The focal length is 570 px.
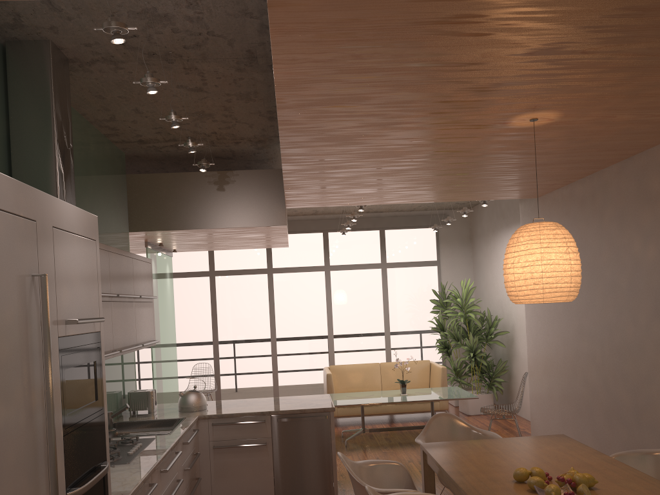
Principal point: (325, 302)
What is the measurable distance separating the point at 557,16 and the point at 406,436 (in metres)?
6.23

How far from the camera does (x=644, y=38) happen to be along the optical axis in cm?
223

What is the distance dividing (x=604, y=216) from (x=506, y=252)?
194cm

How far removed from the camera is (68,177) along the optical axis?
3401 millimetres

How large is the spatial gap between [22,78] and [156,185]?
7.95ft

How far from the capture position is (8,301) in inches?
70.3

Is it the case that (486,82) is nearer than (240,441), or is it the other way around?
(486,82)

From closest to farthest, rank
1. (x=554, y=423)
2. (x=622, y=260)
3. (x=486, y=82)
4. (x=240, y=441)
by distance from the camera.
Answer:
(x=486, y=82)
(x=622, y=260)
(x=240, y=441)
(x=554, y=423)

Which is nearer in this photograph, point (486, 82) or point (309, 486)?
point (486, 82)

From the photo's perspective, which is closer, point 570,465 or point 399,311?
point 570,465

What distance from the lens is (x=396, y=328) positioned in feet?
33.5

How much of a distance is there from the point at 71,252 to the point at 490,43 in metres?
1.86

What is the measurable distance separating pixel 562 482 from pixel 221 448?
2990 mm

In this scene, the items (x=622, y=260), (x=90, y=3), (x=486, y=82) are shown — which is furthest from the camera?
(x=622, y=260)

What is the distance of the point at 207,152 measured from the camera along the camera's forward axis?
5.73 m

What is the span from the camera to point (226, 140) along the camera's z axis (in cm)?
535

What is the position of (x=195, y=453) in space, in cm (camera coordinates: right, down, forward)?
(-109, 126, 474)

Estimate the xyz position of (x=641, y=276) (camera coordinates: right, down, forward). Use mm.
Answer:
(2315, -195, 4170)

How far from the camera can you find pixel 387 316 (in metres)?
10.2

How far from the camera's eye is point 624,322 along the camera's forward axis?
14.5 feet

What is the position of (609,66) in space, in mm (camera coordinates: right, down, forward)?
(1243, -1034, 2492)

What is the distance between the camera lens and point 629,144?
12.6 feet

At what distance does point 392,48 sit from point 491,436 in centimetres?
326
